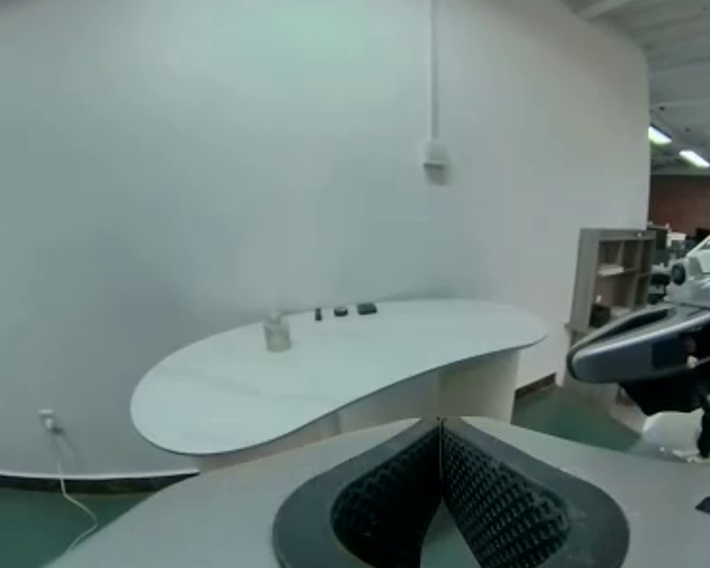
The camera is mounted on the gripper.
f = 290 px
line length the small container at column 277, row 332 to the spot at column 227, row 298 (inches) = 14.1
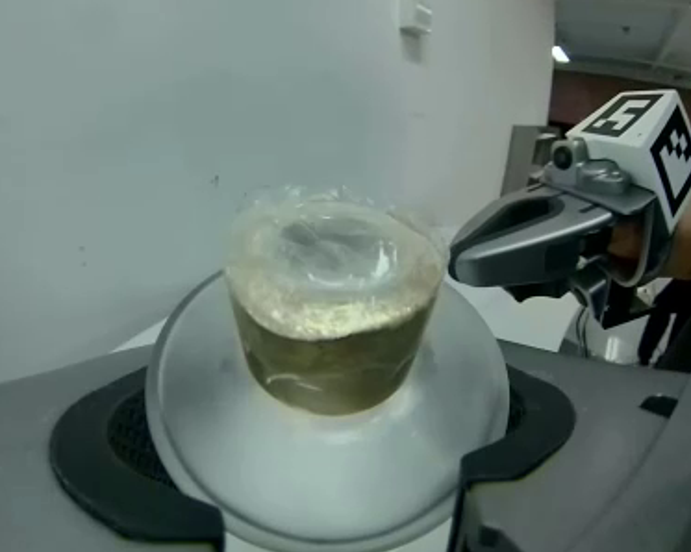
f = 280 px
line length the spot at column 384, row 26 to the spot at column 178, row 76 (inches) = 19.5
